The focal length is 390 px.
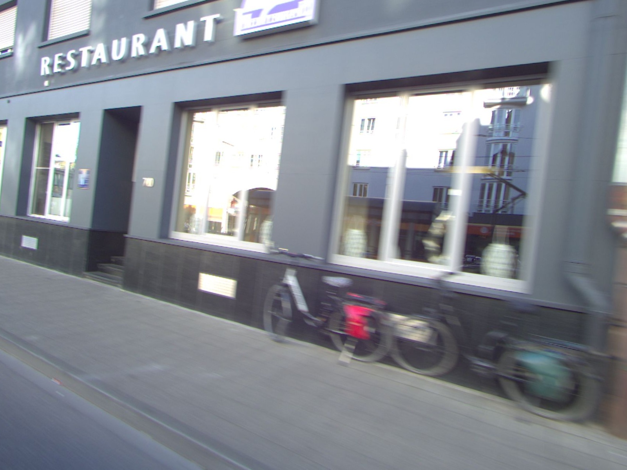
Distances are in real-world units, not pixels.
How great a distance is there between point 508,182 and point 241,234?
26.3 ft

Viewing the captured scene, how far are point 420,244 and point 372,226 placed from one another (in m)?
7.17

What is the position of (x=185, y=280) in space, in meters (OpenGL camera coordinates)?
(-2.09, -0.72, -6.27)

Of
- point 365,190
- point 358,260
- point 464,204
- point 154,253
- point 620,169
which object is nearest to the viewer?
point 620,169

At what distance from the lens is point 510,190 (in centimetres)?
1204

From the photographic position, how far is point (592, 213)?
12.4ft

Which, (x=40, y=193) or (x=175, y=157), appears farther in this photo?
(x=40, y=193)

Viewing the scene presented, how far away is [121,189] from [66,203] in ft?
5.24

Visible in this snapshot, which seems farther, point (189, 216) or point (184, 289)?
point (189, 216)

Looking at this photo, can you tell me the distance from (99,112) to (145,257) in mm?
3288

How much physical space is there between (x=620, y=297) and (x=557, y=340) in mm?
717

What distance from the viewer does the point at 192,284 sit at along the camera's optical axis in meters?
6.21

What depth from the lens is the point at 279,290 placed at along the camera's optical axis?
5064mm

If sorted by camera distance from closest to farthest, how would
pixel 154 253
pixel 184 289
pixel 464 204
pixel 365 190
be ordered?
pixel 464 204 → pixel 184 289 → pixel 154 253 → pixel 365 190

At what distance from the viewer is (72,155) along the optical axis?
8.83m

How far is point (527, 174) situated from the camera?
968 cm

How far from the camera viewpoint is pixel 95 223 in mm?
7859

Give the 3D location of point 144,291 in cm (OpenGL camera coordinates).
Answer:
(-302, -97, -680)

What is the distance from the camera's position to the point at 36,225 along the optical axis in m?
8.69

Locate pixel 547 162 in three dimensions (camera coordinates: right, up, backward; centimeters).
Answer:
(235, 70, -398)

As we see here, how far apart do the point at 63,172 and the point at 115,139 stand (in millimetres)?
1849

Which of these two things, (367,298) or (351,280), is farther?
(351,280)

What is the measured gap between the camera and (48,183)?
9229 millimetres
